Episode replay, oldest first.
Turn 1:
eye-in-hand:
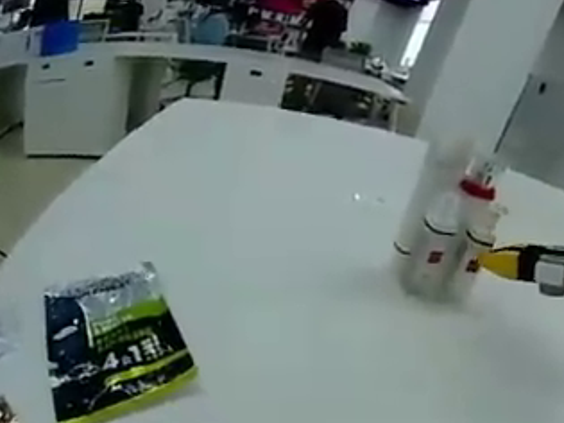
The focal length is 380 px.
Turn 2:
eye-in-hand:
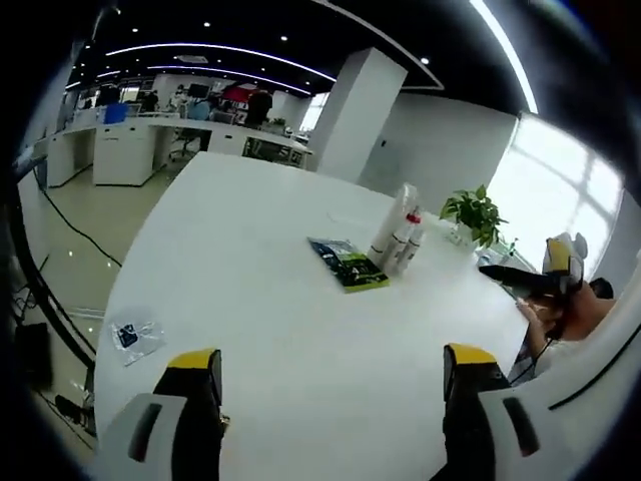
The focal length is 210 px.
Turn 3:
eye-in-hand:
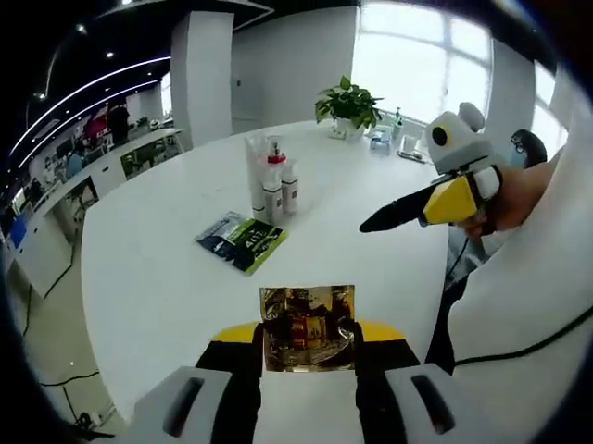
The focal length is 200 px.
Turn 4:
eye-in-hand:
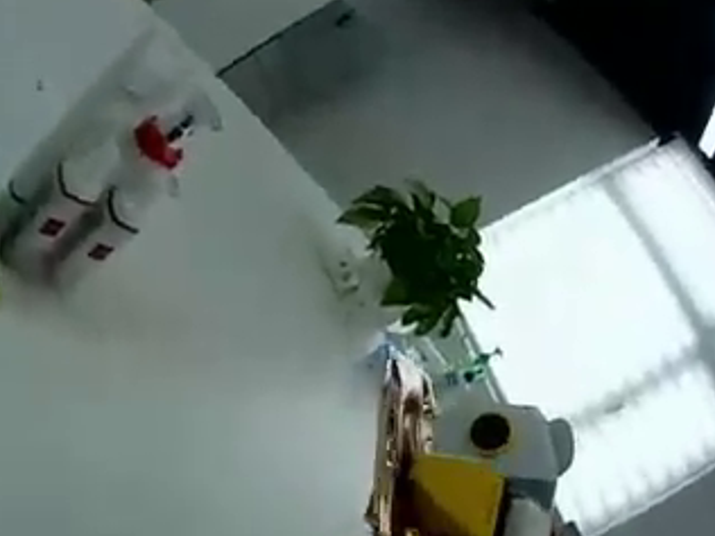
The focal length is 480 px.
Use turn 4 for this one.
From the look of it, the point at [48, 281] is 29.9 cm from the camera.
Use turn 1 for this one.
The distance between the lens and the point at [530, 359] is 30.8 cm.
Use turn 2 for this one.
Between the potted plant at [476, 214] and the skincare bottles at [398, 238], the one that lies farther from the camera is the potted plant.
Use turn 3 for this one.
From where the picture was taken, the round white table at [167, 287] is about 26.5 cm away.
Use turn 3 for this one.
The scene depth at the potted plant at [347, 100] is 84.3 cm.
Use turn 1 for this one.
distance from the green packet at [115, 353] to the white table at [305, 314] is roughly 17.2 cm
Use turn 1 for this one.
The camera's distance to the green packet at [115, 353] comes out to 25.9 cm.
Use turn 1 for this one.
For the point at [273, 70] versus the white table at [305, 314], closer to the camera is the white table at [305, 314].
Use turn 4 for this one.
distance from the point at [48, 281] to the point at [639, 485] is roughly 252.2 cm
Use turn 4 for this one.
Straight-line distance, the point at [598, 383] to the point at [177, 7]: 300.3 cm.
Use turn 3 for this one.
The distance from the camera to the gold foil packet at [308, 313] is 11.1 cm.
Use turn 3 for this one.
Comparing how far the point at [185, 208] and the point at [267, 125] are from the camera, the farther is the point at [267, 125].
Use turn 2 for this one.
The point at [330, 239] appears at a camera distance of 46.3 cm.
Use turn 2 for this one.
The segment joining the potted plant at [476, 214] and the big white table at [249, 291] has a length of 113.2 cm.
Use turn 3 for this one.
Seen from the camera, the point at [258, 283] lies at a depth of 29.3 cm.
